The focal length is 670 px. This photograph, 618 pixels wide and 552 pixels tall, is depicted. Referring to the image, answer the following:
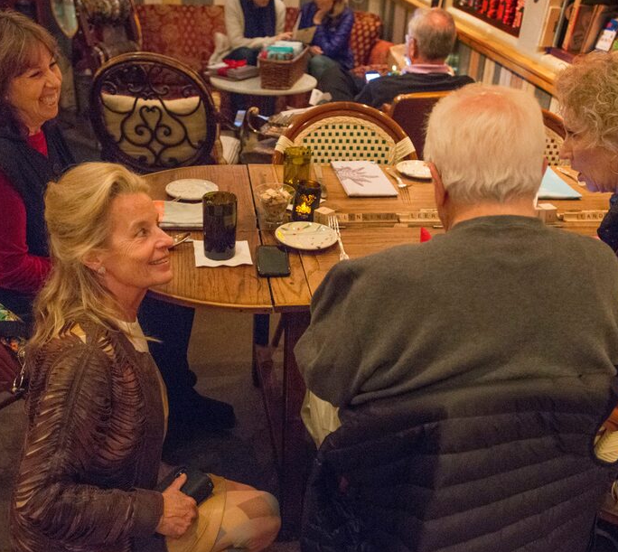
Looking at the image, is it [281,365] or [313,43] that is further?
[313,43]

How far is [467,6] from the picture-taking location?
458 cm

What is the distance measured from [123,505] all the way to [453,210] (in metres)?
0.78

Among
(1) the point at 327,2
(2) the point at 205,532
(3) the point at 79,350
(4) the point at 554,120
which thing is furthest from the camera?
(1) the point at 327,2

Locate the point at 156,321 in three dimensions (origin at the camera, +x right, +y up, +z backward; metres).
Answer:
(-0.48, -0.14, -2.10)

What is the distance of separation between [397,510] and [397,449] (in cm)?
13

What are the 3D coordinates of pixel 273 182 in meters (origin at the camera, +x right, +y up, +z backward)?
(-0.12, 0.30, -2.16)

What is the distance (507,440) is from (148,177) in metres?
1.56

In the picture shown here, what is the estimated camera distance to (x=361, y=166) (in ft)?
7.47

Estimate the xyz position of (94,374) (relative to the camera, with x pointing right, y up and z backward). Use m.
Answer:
(-0.37, -0.17, -1.14)

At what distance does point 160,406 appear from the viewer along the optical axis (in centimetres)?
129

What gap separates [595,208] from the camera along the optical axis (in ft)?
6.75

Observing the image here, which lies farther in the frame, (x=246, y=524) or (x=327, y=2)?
(x=327, y=2)

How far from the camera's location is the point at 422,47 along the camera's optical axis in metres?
3.15

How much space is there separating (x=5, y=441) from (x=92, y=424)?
49.0 inches

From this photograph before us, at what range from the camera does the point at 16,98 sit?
1.80 m

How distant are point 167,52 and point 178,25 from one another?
25 cm

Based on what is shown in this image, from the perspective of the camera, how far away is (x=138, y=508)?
3.97ft

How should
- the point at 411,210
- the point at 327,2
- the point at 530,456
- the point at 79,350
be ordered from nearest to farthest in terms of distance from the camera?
the point at 530,456 → the point at 79,350 → the point at 411,210 → the point at 327,2

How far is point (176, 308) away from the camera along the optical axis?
2.12 m

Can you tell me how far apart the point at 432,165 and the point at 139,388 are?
2.17 ft

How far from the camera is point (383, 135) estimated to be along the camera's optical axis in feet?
8.21

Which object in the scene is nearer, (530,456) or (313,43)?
(530,456)
